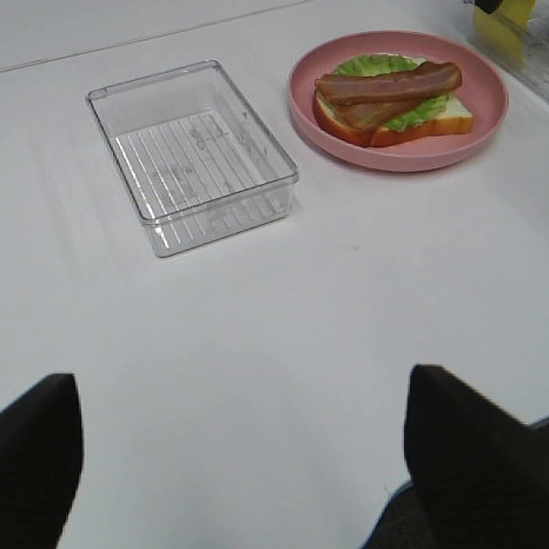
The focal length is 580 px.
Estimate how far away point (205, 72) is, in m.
0.574
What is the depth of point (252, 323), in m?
0.431
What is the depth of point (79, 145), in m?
0.573
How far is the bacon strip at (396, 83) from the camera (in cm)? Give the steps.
Actual size ≈ 13.4 cm
Endpoints: (319, 93), (460, 75)
Size in pixels = sqrt((460 - 319)^2 + (93 - 75)^2) = 142 px
Depth = focal length * actual size / size in pixels = 580 * 13.4 / 142 = 54.7 cm
